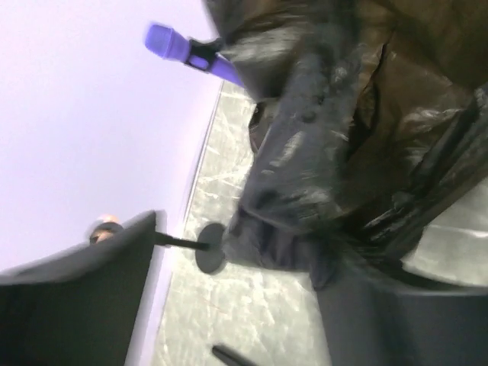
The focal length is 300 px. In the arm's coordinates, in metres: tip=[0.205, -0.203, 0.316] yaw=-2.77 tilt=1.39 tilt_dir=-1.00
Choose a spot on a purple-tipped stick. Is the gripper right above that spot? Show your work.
Purple-tipped stick: pixel (165, 42)
Where the gripper would land: (429, 278)
Gap right in the image ≈ -0.213 m
Gap up in the image ≈ 0.341 m
Image right, in the arm's axes = (cos(yaw), sin(yaw)) = (cos(-2.77), sin(-2.77)) = (-0.932, -0.363)
Image up, in the arm's axes = (-sin(yaw), cos(yaw)) = (0.363, -0.932)
Move = gap right * image right + gap up * image up = -0.213 * (-0.932, -0.363) + 0.341 * (0.363, -0.932) = (0.322, -0.240) m
New position = tip + move = (0.205, -0.203) + (0.322, -0.240) = (0.527, -0.443) m
Distance to move = sqrt(0.322^2 + (-0.240)^2) = 0.402 m
Lined up (within 0.02 m)? 0.402 >= 0.02, so no
